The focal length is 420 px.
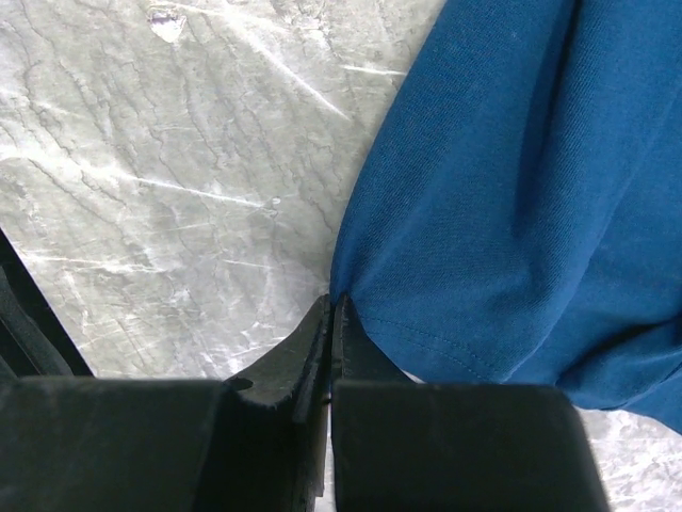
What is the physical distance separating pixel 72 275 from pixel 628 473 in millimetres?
317

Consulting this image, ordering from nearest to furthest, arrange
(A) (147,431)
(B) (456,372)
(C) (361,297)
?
1. (A) (147,431)
2. (C) (361,297)
3. (B) (456,372)

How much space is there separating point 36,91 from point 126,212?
0.041 meters

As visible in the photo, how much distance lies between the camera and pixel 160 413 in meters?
0.032

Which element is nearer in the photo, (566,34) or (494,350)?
(566,34)

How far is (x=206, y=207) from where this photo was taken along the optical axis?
14.0 cm

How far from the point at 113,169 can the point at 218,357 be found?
85 millimetres

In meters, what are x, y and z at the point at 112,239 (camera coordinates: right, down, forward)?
(-0.081, -0.005, 0.142)

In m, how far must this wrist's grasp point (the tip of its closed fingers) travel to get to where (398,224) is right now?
0.036

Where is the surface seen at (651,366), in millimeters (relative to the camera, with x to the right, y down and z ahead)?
(137, 51, 188)

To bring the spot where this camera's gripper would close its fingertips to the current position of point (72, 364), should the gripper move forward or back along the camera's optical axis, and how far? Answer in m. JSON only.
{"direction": "forward", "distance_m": 0.021}

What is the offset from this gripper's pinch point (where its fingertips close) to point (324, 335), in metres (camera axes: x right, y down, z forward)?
(-0.001, 0.002, -0.043)

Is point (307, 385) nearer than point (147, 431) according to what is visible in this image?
No

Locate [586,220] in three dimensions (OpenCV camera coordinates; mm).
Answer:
(80, -11, 141)

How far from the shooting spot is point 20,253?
5.58 inches

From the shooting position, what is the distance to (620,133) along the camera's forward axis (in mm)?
130

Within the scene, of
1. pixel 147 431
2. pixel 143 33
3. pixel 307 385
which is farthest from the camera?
pixel 143 33

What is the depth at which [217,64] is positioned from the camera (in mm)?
117

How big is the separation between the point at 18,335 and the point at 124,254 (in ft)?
0.188

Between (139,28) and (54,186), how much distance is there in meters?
0.057

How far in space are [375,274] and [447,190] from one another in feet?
0.130

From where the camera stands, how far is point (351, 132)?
5.15 inches

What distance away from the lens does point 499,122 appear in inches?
5.17

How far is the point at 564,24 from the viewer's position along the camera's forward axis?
0.117 m

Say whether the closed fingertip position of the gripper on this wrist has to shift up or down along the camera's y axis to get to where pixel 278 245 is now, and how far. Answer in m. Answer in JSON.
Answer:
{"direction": "up", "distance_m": 0.021}

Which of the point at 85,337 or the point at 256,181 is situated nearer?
the point at 256,181

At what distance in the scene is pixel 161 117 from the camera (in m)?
0.123
